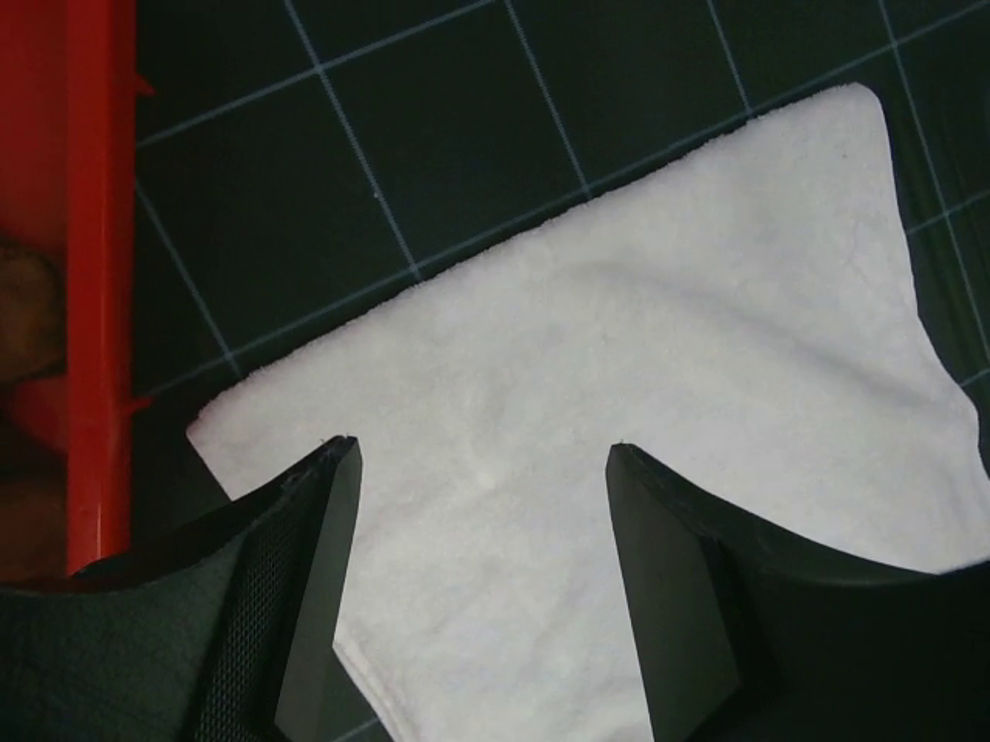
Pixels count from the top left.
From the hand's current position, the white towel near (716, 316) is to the right.
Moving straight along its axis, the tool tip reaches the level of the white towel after 0.166 m.
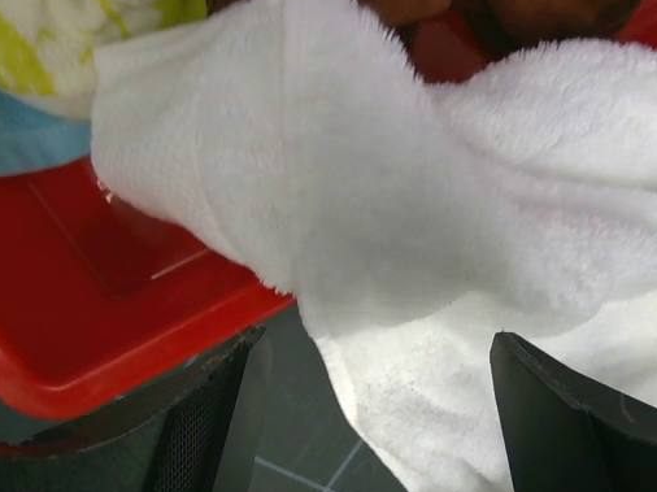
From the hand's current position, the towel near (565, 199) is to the right.
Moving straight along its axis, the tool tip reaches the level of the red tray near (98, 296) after 0.057 m.
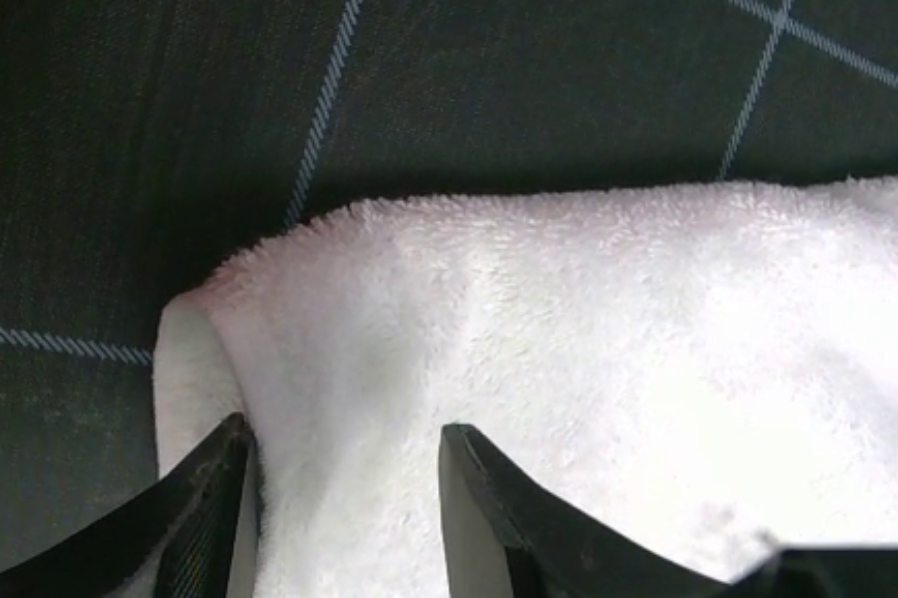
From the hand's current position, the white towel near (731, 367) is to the right.
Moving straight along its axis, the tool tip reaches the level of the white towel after 0.036 m.
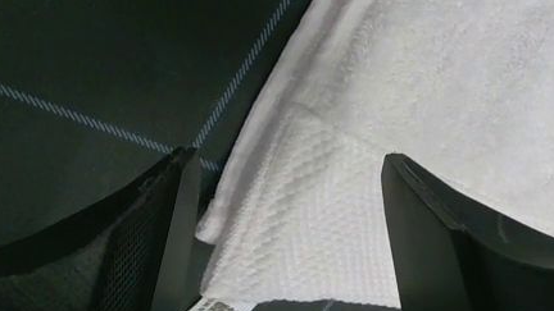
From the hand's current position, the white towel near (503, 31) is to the right.
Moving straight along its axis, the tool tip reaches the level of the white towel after 0.068 m.
